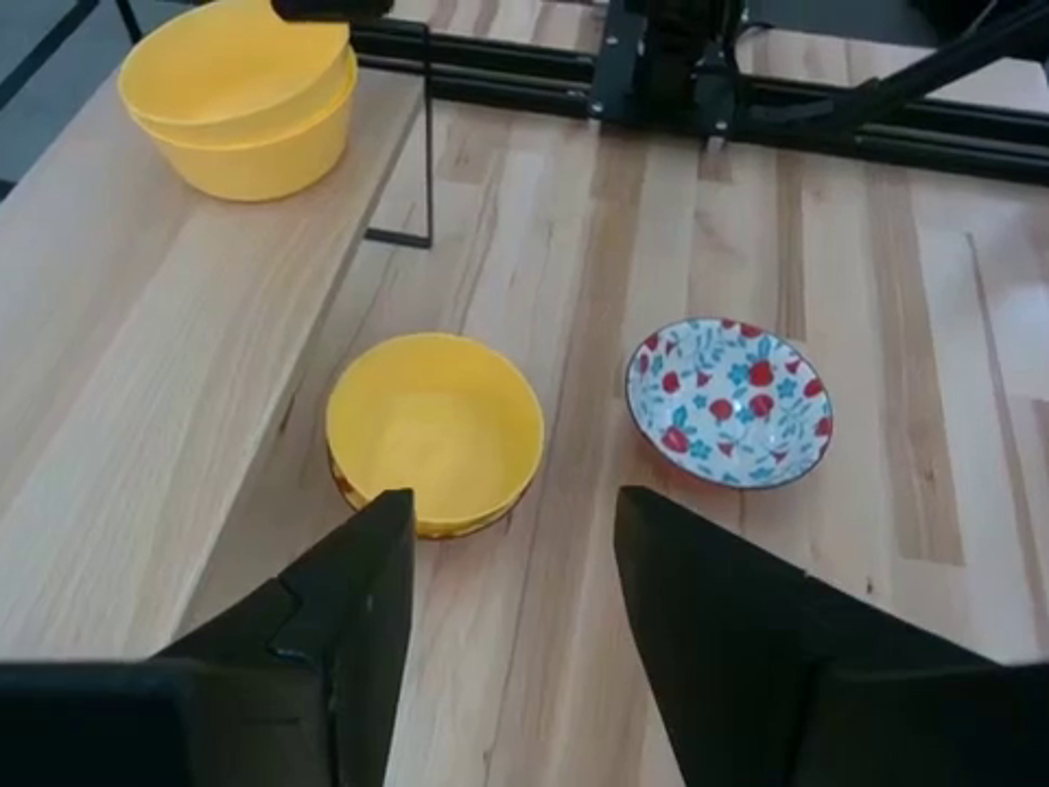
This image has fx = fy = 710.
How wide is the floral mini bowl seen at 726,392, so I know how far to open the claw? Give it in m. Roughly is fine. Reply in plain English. The floral mini bowl seen at 726,392: about 0.12 metres.
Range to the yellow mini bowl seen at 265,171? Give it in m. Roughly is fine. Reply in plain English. Its depth is about 0.36 metres.
